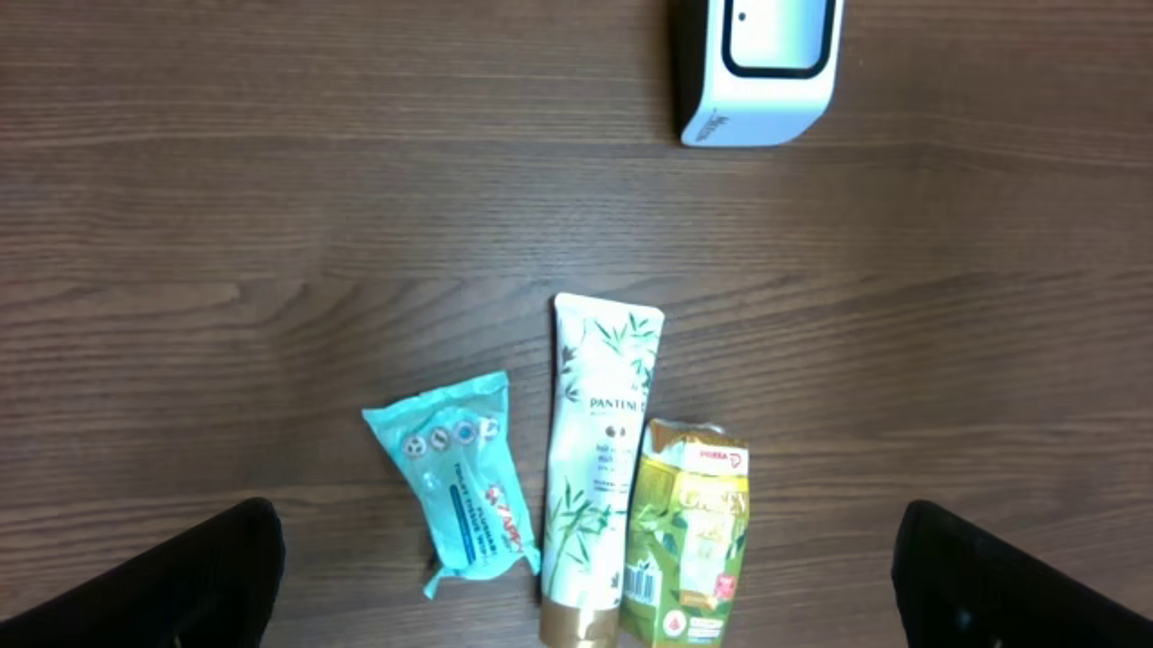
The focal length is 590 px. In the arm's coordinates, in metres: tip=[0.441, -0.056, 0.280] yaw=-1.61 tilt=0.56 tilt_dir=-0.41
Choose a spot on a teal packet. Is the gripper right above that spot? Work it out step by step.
Teal packet: pixel (442, 431)
Spot straight below the gripper: (477, 406)
Gap right in the picture ≈ -0.020 m
Gap up in the picture ≈ -0.014 m
Picture right, in the arm's axes = (cos(yaw), sin(yaw)) = (cos(-1.61), sin(-1.61)) = (-0.039, -0.999)
Picture up, in the arm's axes = (-sin(yaw), cos(yaw)) = (0.999, -0.039)
Move = gap right × picture right + gap up × picture up = -0.020 × (-0.039, -0.999) + (-0.014) × (0.999, -0.039) = (-0.013, 0.021) m
Target = tip + move = (0.441, -0.056) + (-0.013, 0.021) = (0.428, -0.035) m
Distance to move = √((-0.013)² + 0.021²) = 0.025 m
Lined up (within 0.02 m)? 0.025 ≥ 0.02, so no
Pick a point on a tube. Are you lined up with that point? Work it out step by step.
Tube: pixel (606, 330)
Spot straight below the gripper: (477, 406)
Gap right in the picture ≈ 0.079 m
Gap up in the picture ≈ 0.048 m
Picture right, in the arm's axes = (cos(yaw), sin(yaw)) = (cos(-1.61), sin(-1.61)) = (-0.039, -0.999)
Picture up, in the arm's axes = (-sin(yaw), cos(yaw)) = (0.999, -0.039)
Move = gap right × picture right + gap up × picture up = 0.079 × (-0.039, -0.999) + 0.048 × (0.999, -0.039) = (0.045, -0.081) m
Target = tip + move = (0.441, -0.056) + (0.045, -0.081) = (0.486, -0.137) m
Distance to move = √(0.045² + (-0.081)²) = 0.093 m
Lined up (within 0.02 m)? 0.093 ≥ 0.02, so no
